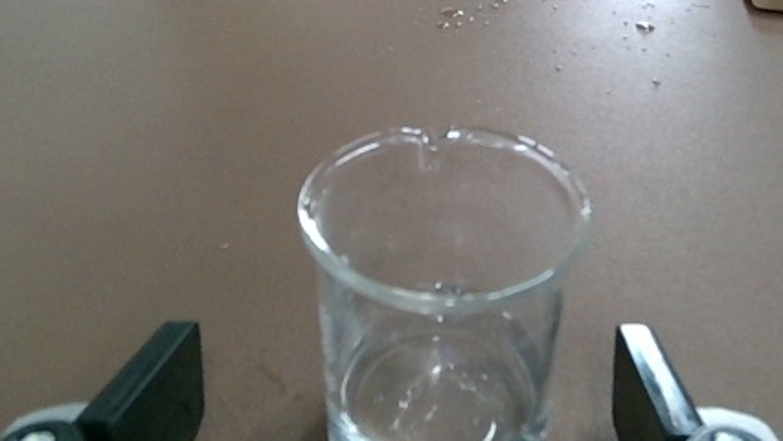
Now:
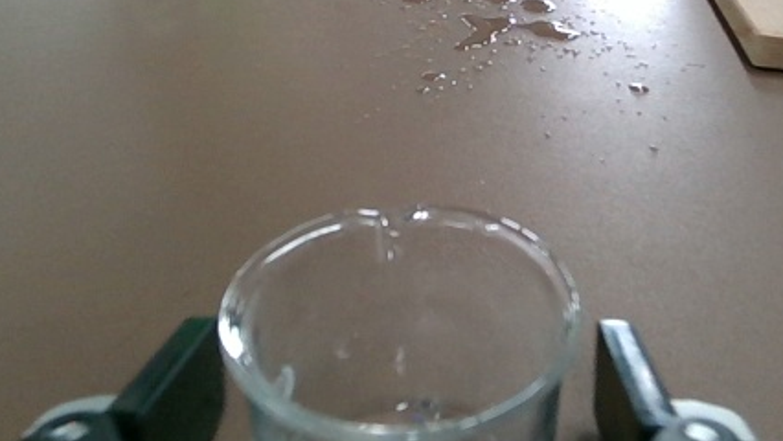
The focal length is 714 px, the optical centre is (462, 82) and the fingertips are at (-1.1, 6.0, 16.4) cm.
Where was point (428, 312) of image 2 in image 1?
[460, 216]
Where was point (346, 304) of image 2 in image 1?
[392, 207]
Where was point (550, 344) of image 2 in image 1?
[562, 243]
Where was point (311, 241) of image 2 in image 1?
[366, 153]
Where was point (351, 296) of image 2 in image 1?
[397, 201]
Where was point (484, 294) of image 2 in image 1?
[502, 199]
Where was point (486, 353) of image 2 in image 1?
[507, 250]
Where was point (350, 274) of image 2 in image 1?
[396, 182]
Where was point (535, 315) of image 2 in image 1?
[551, 219]
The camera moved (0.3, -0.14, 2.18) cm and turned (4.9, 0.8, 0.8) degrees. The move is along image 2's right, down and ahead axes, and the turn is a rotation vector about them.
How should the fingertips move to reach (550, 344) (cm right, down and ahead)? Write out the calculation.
In image 1: (562, 243)
Lens distortion: small
Without the rotation = (562, 243) rotated by (-4.9, -0.8, -0.8) degrees = (557, 307)
Shift in y = 307 − 344 = -37 px
Pixels from centre = 307 − 82 = 225 px
Depth = (focal length × move down − pixels from centre × move ahead) / shift = (714 × (-0.14) − 225 × 2.18) / (-37) = (-99.96 − 490.5) / (-37) = -590.46 / (-37) = 16.0 cm
Right of the camera = (x − centre x) × depth / focal length = (550 − 462) × 16.0 / 714 = 2.0 cm
Down from the camera = (y − centre y) × depth / focal length = (344 − 82) × 16.0 / 714 = 5.9 cm
From the fingertips = (right, down, depth) − fingertips = (2.0, 5.9, 16.0) − (-1.1, 6.0, 16.4) = (3.1, -0.1, -0.4) cm
Between the fingers? maybe
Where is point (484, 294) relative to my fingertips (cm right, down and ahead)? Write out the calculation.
In image 1: (502, 199)
Lens distortion: small
Without the rotation = (502, 199) rotated by (-4.9, -0.8, -0.8) degrees = (495, 262)
Shift in y = 262 − 294 = -32 px
Pixels from centre = 262 − 82 = 180 px
Depth = (focal length × move down − pixels from centre × move ahead) / shift = (714 × (-0.14) − 180 × 2.18) / (-32) = (-99.96 − 392.4) / (-32) = -492.36 / (-32) = 15.4 cm
Right of the camera = (x − centre x) × depth / focal length = (484 − 462) × 15.4 / 714 = 0.5 cm
Down from the camera = (y − centre y) × depth / focal length = (294 − 82) × 15.4 / 714 = 4.6 cm
From the fingertips = (right, down, depth) − fingertips = (0.5, 4.6, 15.4) − (-1.1, 6.0, 16.4) = (1.6, -1.4, -1.0) cm
Between the fingers? maybe
